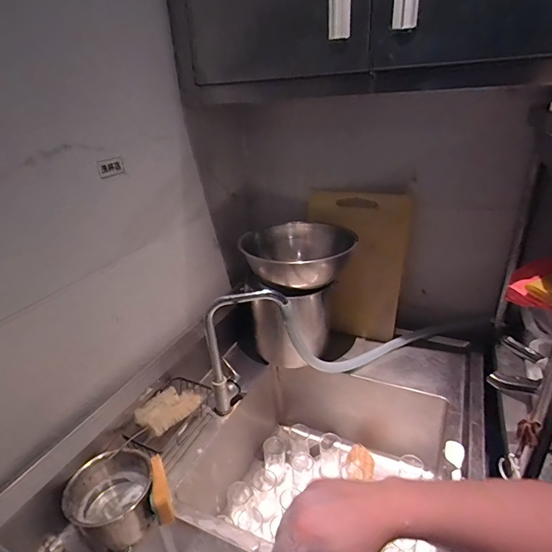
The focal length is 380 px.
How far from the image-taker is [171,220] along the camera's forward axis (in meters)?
1.027

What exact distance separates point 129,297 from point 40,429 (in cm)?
32.0

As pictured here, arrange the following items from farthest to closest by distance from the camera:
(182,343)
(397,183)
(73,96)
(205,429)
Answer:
(397,183), (182,343), (205,429), (73,96)

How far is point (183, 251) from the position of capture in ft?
3.581

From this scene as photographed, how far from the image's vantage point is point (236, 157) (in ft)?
4.627

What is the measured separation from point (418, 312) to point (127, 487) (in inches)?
42.39

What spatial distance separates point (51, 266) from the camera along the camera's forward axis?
72.5cm

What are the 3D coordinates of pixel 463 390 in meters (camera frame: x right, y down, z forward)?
(0.508, 0.310, 1.042)

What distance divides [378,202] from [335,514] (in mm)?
1003

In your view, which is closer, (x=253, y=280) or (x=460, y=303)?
(x=253, y=280)

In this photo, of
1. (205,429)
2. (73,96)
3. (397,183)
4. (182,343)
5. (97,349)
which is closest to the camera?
(73,96)

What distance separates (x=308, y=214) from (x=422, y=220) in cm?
39.5

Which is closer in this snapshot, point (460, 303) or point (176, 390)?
point (176, 390)

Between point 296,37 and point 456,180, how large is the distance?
55.9 centimetres

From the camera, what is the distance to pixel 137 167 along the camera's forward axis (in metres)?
0.887

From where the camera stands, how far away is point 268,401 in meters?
1.303

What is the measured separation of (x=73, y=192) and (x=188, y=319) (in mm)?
483

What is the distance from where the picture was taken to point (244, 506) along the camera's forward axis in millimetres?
1001

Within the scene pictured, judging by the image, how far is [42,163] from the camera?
688 millimetres

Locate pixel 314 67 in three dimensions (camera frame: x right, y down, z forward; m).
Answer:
(0.091, -0.498, 0.925)

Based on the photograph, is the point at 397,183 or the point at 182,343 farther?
the point at 397,183

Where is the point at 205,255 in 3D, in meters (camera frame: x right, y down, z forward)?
(-0.225, -0.065, 1.225)

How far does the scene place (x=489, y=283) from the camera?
48.61 inches
